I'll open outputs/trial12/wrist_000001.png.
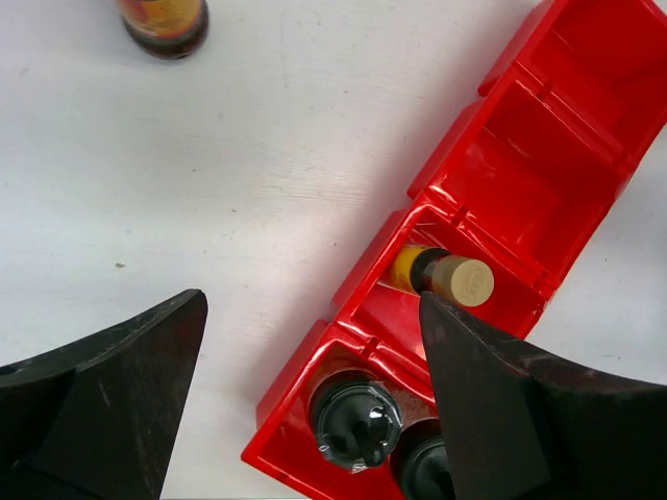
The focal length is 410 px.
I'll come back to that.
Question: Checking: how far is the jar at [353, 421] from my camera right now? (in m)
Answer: The jar at [353, 421] sits about 0.268 metres away.

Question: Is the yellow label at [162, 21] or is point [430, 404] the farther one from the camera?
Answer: I think point [430, 404].

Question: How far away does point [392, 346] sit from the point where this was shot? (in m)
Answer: 0.312 metres.

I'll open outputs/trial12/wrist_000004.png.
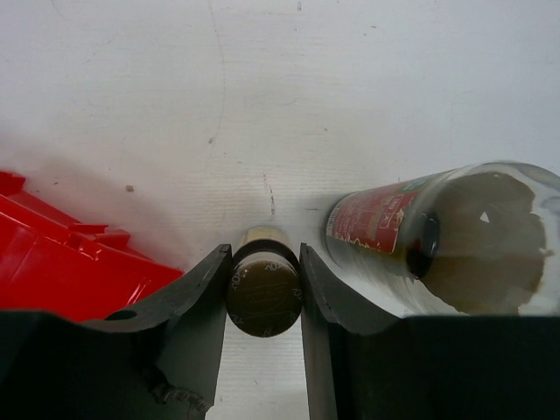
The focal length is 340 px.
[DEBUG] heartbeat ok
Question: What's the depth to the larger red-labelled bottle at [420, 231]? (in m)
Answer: Looks like 0.118 metres.

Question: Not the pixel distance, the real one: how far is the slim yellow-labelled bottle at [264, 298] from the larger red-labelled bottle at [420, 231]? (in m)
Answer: Roughly 0.059 metres in a straight line.

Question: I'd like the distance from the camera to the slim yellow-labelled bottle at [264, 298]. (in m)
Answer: 0.122 metres.

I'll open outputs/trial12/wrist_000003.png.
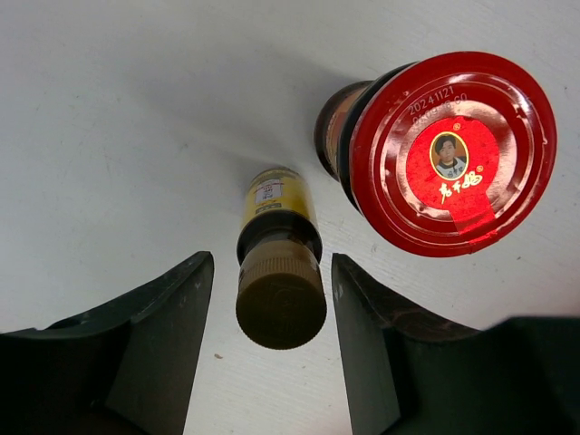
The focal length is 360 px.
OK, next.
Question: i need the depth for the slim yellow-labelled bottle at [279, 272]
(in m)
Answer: Maybe 0.105 metres.

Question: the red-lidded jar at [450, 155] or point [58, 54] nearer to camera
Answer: The red-lidded jar at [450, 155] is closest.

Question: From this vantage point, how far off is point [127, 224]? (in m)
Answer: It's about 0.257 metres away.

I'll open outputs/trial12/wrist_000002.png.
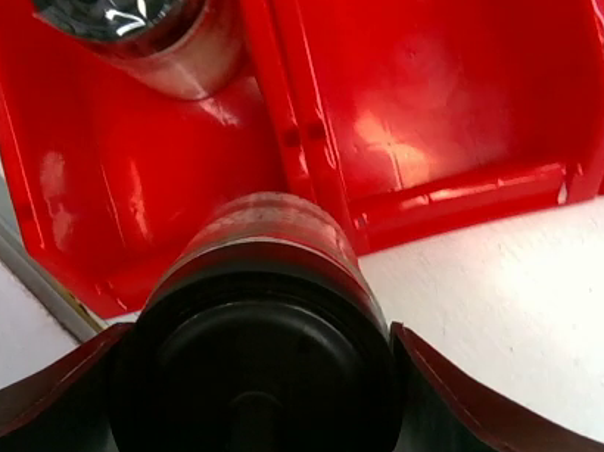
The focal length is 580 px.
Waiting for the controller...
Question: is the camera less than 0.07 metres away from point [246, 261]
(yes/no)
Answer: no

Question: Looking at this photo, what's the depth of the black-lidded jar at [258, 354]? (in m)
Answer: Approximately 0.109 metres.

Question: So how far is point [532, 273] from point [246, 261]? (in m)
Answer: ~0.223 metres

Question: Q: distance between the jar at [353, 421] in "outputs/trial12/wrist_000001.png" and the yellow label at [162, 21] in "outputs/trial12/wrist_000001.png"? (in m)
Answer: About 0.298 metres apart.

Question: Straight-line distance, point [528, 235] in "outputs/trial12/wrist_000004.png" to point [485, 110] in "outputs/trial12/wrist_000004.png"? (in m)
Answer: About 0.232 metres, straight-line.

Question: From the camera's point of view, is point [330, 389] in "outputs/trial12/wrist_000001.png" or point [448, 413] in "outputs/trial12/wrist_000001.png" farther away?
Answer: Point [330, 389] in "outputs/trial12/wrist_000001.png" is further away.

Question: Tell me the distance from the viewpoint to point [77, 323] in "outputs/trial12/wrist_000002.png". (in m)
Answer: Roughly 0.315 metres.

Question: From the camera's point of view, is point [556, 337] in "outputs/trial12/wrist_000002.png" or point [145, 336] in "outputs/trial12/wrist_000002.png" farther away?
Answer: Point [556, 337] in "outputs/trial12/wrist_000002.png" is more distant.

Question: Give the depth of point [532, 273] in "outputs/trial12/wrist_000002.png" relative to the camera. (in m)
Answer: The camera is 0.299 metres from point [532, 273] in "outputs/trial12/wrist_000002.png".

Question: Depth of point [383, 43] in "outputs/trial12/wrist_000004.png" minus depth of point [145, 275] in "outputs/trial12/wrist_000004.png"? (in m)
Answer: Looks like 0.064 metres.

